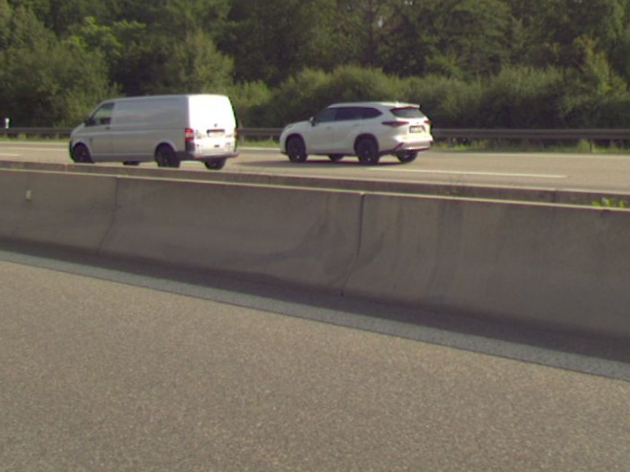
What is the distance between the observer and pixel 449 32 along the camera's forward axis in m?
64.1

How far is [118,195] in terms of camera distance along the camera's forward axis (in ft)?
33.3

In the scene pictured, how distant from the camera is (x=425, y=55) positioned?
207 ft

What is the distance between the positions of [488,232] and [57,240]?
18.3 ft

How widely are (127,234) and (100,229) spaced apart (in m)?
0.55

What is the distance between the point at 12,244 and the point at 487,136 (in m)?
25.1

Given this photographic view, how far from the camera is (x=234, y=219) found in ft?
29.1

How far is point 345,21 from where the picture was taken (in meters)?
75.4

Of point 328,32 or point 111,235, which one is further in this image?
point 328,32

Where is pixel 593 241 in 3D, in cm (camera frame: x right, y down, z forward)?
(185, 3, 627)

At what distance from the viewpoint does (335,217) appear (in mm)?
7922

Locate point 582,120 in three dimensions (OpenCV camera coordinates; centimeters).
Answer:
(1057, -438, 3677)

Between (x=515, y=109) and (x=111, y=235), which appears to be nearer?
(x=111, y=235)

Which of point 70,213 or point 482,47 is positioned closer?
point 70,213

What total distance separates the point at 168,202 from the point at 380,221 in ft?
9.10

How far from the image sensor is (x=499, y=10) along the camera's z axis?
68.8 meters

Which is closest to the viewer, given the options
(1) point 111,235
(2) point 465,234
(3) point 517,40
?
(2) point 465,234

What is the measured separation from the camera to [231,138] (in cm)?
2398

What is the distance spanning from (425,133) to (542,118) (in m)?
14.7

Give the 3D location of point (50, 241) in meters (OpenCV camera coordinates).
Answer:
(-2.89, 0.02, 10.81)

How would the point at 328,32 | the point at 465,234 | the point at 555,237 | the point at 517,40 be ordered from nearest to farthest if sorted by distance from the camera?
1. the point at 555,237
2. the point at 465,234
3. the point at 517,40
4. the point at 328,32

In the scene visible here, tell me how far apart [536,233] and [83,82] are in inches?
2436

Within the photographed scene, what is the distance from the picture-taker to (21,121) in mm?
66506
